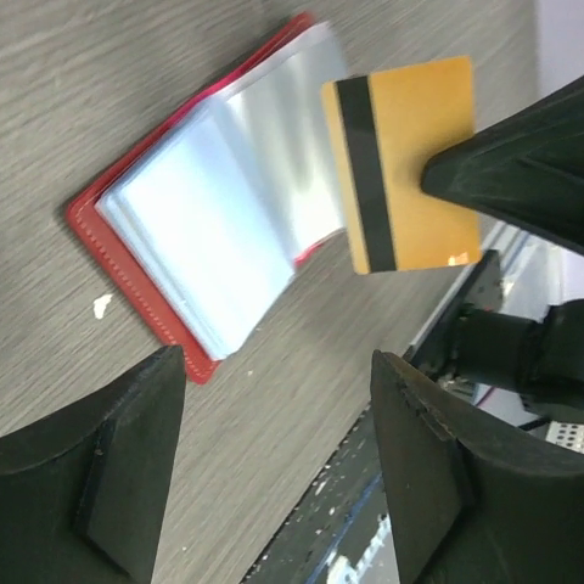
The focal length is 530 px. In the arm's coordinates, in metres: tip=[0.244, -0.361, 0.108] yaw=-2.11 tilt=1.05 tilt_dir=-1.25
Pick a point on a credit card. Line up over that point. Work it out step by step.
Credit card: at (400, 110)
Where the gripper would land: (104, 315)
Offset right in the image ≈ 0.073 m
Offset up in the image ≈ 0.077 m
Image right, in the arm's axes = (cos(yaw), sin(yaw)) = (cos(-2.11), sin(-2.11)) = (-0.513, -0.858)
Image up, in the arm's axes = (-sin(yaw), cos(yaw)) = (0.858, -0.513)
Move = offset right · image right + offset up · image up = 0.073 · (-0.513, -0.858) + 0.077 · (0.858, -0.513) = (0.029, -0.102) m
New position = tip + move = (0.244, -0.361) + (0.029, -0.102) = (0.273, -0.463) m
Distance to move = √(0.029² + (-0.102)²) = 0.106 m
Already lined up (within 0.02 m)? 0.106 ≥ 0.02, so no
